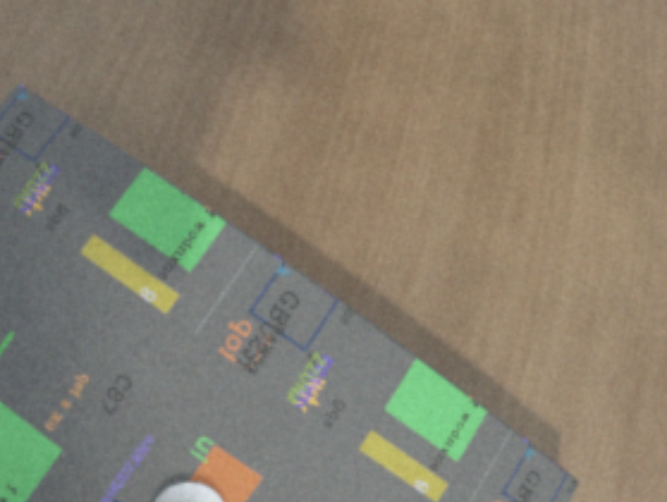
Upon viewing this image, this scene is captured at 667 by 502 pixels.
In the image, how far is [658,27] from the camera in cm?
24.3

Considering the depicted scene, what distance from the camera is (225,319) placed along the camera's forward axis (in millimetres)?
152

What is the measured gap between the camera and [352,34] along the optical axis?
0.20 m

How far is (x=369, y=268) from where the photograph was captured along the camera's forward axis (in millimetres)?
179

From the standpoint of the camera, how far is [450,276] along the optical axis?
185mm

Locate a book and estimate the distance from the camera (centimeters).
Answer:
[132,386], 14.3 centimeters

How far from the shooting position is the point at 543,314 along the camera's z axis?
0.19 metres

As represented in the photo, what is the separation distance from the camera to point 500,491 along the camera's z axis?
161 mm

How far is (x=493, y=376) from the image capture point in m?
0.18
